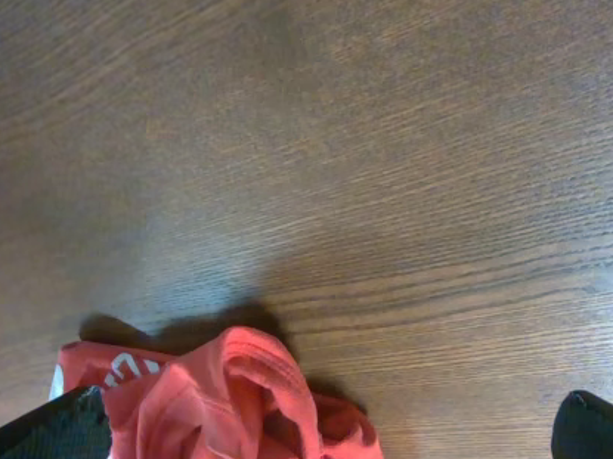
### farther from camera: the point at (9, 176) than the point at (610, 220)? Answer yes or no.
yes

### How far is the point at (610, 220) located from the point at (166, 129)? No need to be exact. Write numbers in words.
twenty-three centimetres

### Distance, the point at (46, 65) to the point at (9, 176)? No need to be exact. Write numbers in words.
nine centimetres

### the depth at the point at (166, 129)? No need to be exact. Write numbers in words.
twenty-seven centimetres

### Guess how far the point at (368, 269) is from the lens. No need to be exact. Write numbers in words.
twenty-five centimetres

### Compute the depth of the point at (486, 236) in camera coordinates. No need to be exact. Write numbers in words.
twenty-two centimetres

